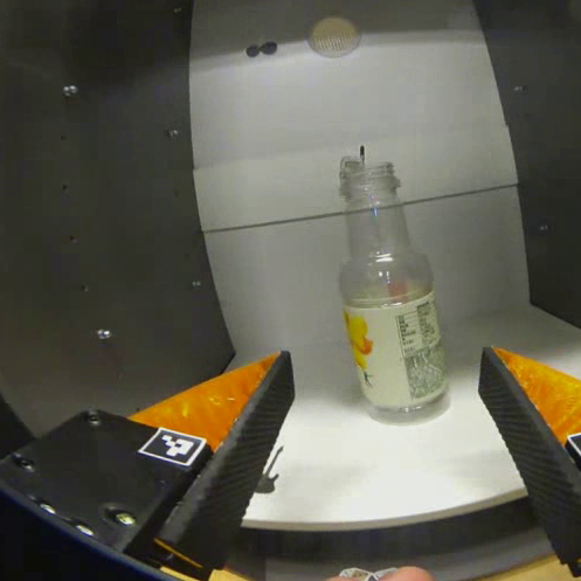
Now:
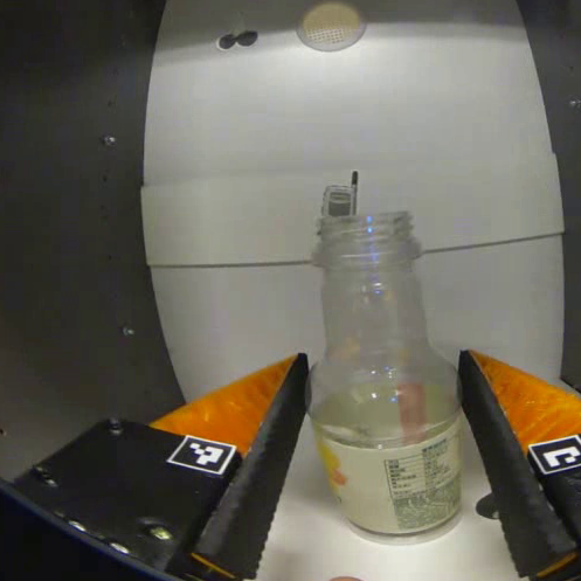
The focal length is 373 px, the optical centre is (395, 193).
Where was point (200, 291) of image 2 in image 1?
[243, 249]
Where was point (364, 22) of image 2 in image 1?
[359, 33]
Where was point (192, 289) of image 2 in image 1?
[236, 247]
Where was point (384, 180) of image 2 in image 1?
[381, 152]
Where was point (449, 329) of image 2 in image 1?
[436, 259]
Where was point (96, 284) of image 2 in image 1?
[176, 238]
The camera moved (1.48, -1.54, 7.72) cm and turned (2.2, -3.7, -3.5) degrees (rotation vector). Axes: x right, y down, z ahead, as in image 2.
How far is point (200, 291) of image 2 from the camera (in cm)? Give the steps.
Same point in image 1: (243, 249)
Lens distortion: too large to triangulate
Depth ≈ 17.6 cm
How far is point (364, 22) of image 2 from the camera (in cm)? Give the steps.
Same point in image 1: (359, 33)
Lens distortion: too large to triangulate
Depth ≈ 19.5 cm
